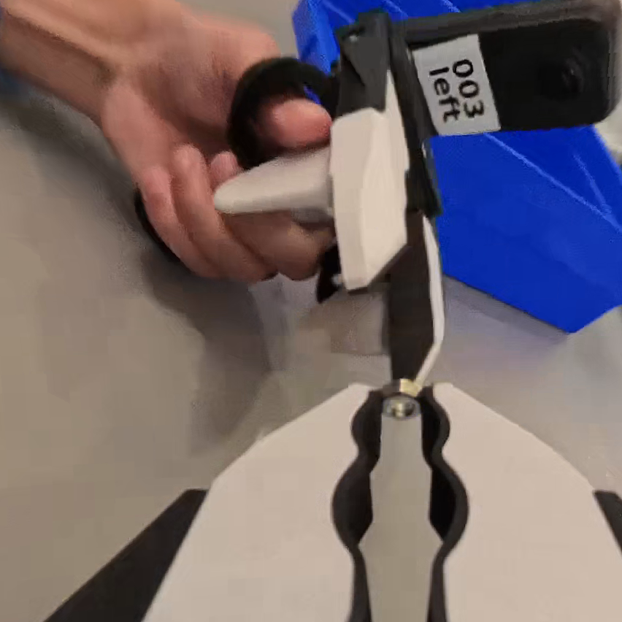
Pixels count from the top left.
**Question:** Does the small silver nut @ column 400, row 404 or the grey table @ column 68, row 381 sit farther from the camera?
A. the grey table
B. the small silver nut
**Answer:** A

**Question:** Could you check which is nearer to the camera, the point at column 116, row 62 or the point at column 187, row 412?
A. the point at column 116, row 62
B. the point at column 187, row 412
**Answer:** B

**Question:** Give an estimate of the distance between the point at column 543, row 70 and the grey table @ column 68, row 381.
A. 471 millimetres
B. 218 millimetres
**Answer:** B

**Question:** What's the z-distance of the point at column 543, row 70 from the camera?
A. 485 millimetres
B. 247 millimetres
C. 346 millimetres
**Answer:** B

